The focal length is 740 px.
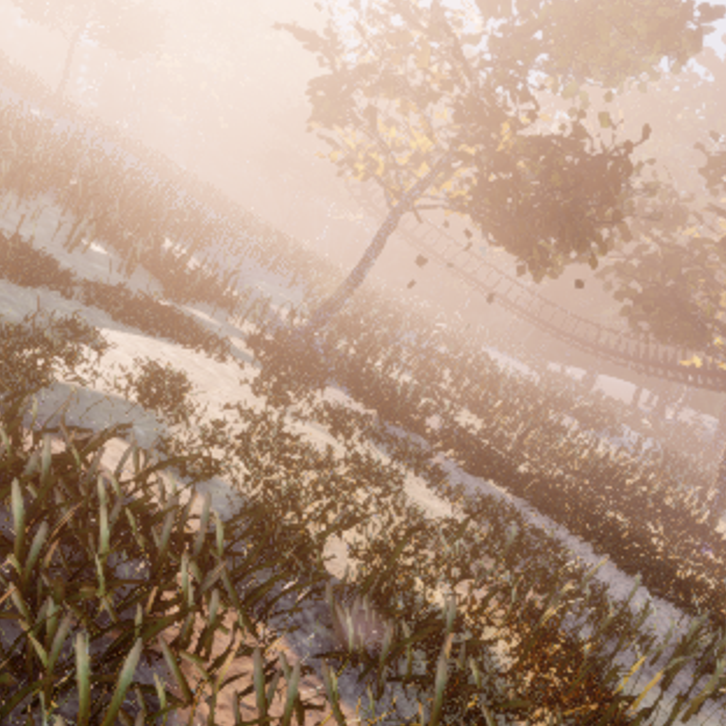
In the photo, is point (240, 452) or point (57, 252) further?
point (57, 252)

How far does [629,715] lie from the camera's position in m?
8.80

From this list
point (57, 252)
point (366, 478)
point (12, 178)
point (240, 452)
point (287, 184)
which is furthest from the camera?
point (287, 184)

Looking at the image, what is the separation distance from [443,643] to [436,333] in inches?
1591

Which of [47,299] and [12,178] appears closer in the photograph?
[47,299]

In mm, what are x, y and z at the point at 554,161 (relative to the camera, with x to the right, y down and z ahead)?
(5219, -5376, 21166)

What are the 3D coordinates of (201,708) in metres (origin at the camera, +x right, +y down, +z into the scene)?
(-1.28, 2.74, 5.60)

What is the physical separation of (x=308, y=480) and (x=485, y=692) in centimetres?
533

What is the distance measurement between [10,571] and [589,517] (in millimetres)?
16510

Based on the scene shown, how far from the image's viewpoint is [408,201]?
24.0 metres

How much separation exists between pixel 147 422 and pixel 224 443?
3.99 feet

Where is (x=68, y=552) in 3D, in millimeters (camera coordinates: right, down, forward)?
(-2808, 1828, 6868)

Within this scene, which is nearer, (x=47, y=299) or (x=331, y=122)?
(x=47, y=299)

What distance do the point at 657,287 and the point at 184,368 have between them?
26.4 meters

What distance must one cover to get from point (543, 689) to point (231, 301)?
53.9 ft

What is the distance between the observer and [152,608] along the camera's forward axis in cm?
611

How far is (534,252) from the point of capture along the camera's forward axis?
998 inches

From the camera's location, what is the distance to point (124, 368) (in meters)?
13.3

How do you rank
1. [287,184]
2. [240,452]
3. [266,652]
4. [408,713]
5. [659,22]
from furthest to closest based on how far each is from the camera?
[287,184] → [659,22] → [240,452] → [408,713] → [266,652]

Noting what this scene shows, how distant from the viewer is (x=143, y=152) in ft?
158

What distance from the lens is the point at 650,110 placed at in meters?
66.1

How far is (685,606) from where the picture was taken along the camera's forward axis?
16404 mm

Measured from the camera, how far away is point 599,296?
7868 centimetres
